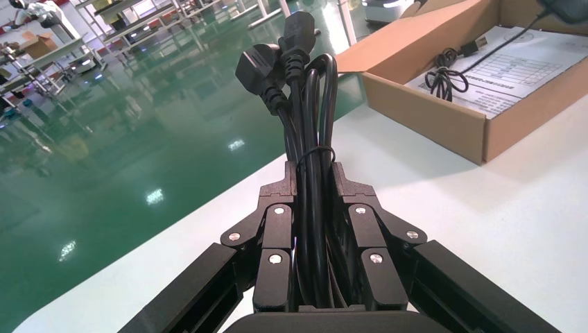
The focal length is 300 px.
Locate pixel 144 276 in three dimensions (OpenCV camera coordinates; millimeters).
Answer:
(-173, 123, 347)

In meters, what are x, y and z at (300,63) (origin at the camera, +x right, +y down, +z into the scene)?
(0.004, -0.063, 0.179)

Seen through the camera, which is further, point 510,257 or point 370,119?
point 370,119

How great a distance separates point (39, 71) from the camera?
14.074ft

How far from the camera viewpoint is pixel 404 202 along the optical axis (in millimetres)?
279

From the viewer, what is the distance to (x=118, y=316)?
0.318 m

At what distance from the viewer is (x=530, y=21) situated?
1.233ft

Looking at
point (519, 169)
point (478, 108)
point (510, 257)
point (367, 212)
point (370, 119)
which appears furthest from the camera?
point (370, 119)

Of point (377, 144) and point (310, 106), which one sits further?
point (377, 144)

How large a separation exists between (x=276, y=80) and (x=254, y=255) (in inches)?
4.60

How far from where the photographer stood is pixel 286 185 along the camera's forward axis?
0.143 m

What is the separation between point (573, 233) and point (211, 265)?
246 mm

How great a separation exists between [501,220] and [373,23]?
7.563 ft

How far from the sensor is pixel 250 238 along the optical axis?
0.348ft

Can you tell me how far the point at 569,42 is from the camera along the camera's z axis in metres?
0.333

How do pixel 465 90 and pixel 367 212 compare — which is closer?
pixel 367 212

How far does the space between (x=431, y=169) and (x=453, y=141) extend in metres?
0.033

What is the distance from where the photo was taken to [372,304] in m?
0.079

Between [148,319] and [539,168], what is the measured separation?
11.76 inches

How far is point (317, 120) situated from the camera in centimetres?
17.2

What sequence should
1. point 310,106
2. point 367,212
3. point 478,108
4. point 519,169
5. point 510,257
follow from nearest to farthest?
1. point 367,212
2. point 310,106
3. point 510,257
4. point 519,169
5. point 478,108

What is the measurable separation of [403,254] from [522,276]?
155mm

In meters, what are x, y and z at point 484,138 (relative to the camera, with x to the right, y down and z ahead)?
(0.159, -0.027, 0.251)
